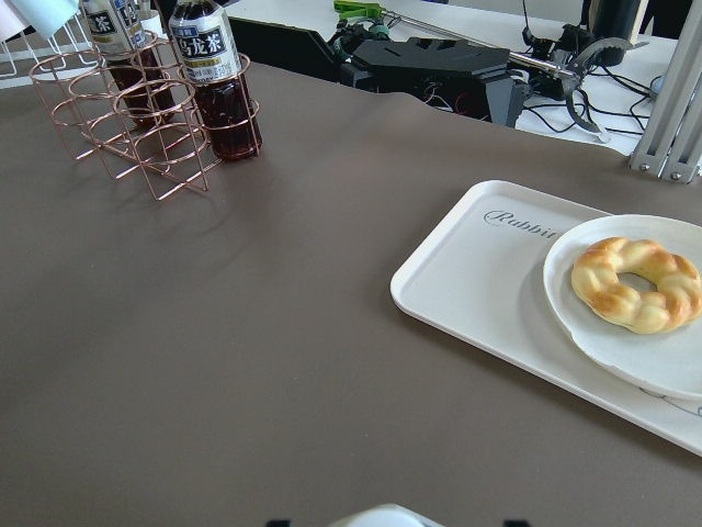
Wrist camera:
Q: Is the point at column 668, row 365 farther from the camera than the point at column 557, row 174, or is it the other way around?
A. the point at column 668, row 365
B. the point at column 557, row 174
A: B
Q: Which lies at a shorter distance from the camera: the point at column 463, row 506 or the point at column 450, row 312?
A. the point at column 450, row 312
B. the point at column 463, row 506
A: B
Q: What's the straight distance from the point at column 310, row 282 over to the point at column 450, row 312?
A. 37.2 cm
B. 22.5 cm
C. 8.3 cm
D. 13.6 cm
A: D
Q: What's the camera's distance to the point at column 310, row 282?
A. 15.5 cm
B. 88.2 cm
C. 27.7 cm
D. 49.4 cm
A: D
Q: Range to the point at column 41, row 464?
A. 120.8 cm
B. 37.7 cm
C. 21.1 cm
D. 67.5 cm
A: B
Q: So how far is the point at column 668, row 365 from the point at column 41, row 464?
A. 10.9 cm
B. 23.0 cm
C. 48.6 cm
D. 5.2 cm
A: C
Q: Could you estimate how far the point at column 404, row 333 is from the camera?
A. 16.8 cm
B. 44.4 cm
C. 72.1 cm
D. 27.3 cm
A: B
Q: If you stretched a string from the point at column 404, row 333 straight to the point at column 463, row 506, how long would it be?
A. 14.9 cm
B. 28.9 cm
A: A
